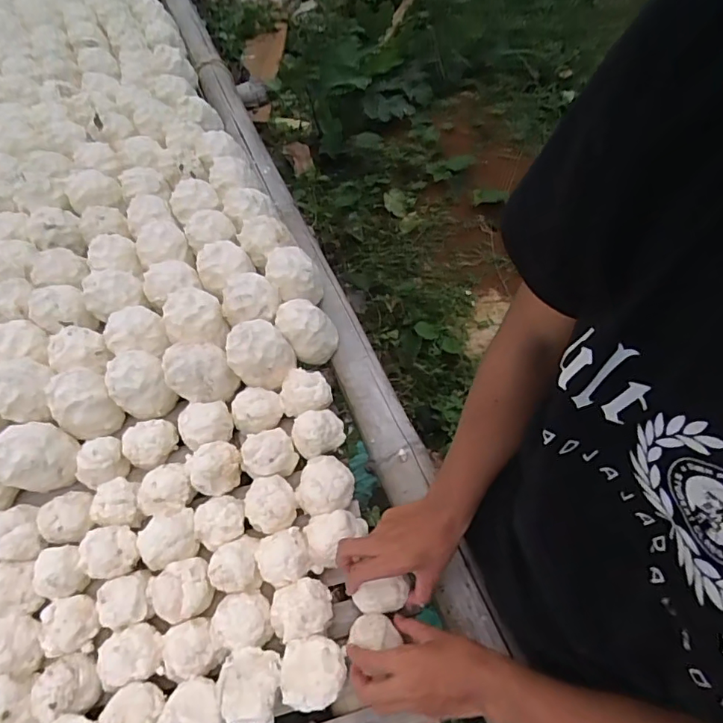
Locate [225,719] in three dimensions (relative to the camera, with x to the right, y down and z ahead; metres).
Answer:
(-0.147, 0.386, 0.550)

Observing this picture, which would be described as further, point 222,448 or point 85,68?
point 85,68

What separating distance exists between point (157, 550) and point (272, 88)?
6.399 ft

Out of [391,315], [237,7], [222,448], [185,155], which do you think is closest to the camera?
[222,448]

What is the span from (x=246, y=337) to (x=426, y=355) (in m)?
0.825

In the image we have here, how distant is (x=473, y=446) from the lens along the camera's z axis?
0.503 meters

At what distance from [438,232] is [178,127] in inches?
34.60

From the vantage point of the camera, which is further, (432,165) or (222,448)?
(432,165)

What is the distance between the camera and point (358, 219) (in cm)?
165.5

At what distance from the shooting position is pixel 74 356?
74.0cm

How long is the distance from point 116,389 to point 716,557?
2.235ft

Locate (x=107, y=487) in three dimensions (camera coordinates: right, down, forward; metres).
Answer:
(-0.333, 0.165, 0.669)

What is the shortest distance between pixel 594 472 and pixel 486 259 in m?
1.325

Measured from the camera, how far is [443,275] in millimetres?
1571

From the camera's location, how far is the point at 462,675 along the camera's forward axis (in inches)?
19.55

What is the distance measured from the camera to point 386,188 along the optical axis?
65.91 inches

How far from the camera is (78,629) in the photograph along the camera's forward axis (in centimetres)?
60.9

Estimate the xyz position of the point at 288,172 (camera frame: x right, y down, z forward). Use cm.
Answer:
(-27.4, -71.3, 192.2)

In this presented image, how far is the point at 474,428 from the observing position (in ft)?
1.630

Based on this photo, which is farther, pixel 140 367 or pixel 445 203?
pixel 445 203

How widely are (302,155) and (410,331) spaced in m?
0.826

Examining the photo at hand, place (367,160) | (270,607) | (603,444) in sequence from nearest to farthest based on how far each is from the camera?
(603,444), (270,607), (367,160)

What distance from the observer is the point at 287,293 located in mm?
791
